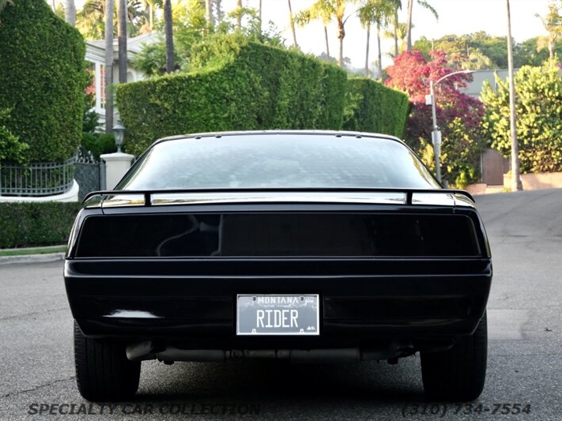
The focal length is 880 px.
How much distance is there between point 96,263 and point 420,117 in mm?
46208

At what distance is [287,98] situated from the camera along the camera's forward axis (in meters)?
26.5

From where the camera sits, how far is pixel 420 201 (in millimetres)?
4044

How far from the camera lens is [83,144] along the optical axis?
27.4 meters

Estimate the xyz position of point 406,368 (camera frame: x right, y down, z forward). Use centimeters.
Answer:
(81, 101, 562)

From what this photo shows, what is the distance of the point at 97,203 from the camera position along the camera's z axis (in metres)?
4.19

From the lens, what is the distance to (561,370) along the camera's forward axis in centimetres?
539

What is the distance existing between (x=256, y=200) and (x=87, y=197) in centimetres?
98

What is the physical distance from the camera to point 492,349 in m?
6.23

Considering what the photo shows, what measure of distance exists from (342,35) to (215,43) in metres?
22.9

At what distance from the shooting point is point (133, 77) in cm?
4364

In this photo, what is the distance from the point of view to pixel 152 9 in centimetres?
6492

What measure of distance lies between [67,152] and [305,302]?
1767cm

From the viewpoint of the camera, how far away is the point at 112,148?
1091 inches

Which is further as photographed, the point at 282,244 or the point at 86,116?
the point at 86,116

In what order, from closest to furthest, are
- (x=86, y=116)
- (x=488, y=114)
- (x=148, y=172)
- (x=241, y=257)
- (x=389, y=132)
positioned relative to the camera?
(x=241, y=257) → (x=148, y=172) → (x=86, y=116) → (x=389, y=132) → (x=488, y=114)

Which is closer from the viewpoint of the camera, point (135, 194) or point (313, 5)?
point (135, 194)

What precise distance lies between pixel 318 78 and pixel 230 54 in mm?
5609

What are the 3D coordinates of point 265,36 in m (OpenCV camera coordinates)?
(-0.52, -5.68, 28.62)

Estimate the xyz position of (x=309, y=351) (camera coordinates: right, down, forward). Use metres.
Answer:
(0.13, 0.64, 3.97)

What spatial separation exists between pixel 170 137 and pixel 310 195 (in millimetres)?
1639

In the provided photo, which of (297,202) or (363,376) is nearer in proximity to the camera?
(297,202)

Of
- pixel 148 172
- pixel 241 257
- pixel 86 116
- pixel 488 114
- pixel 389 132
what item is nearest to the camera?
pixel 241 257
